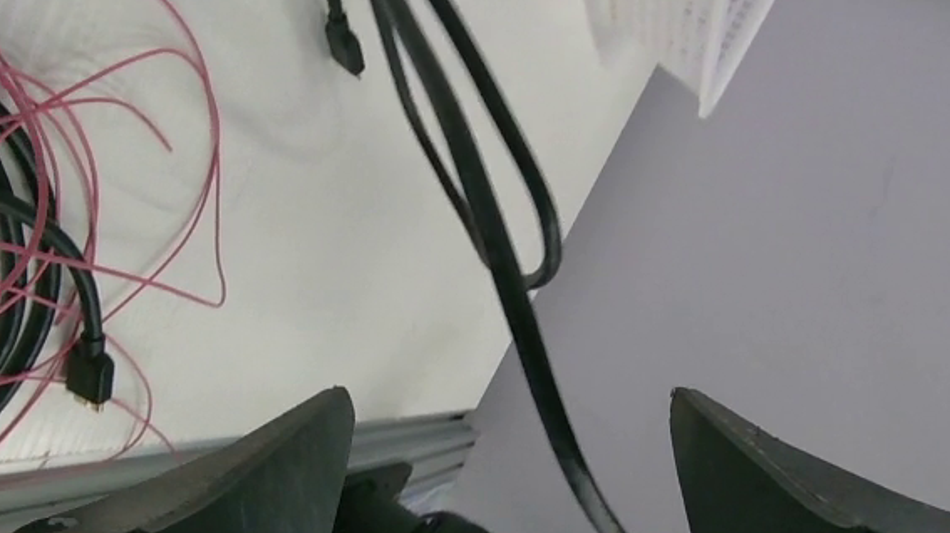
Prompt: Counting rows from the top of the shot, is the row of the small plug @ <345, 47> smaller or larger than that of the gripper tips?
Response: smaller

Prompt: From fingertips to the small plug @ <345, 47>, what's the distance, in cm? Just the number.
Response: 20.2

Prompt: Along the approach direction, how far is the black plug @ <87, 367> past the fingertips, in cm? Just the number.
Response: 5.6

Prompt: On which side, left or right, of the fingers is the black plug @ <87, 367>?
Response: left

